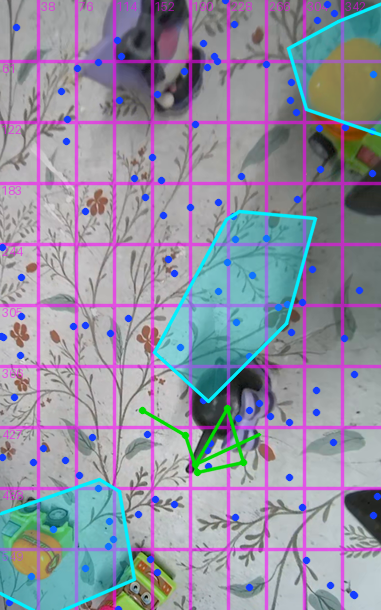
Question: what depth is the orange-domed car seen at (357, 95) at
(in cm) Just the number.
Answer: 14

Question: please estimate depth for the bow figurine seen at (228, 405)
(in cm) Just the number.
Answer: 14

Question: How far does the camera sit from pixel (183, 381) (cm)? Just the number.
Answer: 20

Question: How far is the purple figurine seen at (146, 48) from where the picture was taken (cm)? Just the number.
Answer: 15

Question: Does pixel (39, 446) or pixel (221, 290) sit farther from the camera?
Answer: pixel (39, 446)

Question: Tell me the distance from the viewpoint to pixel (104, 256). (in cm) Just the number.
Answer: 21

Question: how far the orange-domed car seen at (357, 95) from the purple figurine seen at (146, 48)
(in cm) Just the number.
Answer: 8

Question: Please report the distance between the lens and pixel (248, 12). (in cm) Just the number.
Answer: 19

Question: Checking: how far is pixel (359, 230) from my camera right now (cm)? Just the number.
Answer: 17

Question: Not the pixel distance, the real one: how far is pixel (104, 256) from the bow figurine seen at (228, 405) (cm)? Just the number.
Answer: 12

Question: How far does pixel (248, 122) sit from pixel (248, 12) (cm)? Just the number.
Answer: 5

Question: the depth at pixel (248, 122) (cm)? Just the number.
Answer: 19

